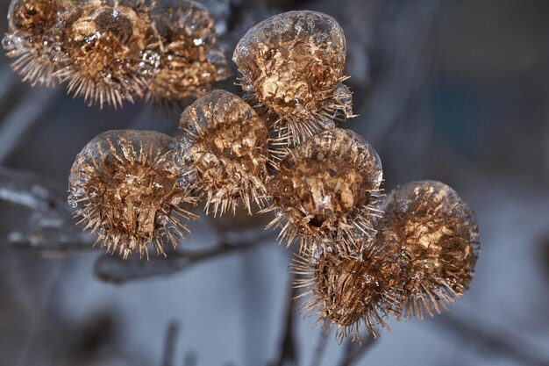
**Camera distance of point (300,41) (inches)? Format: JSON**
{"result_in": 7.2}

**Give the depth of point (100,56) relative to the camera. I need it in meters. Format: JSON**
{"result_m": 0.195}

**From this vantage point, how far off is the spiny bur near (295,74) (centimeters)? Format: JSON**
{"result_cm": 18.1}

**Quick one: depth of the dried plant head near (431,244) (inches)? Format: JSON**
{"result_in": 7.3}

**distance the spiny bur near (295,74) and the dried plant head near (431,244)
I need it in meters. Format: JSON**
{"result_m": 0.039}

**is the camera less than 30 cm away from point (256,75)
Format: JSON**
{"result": true}

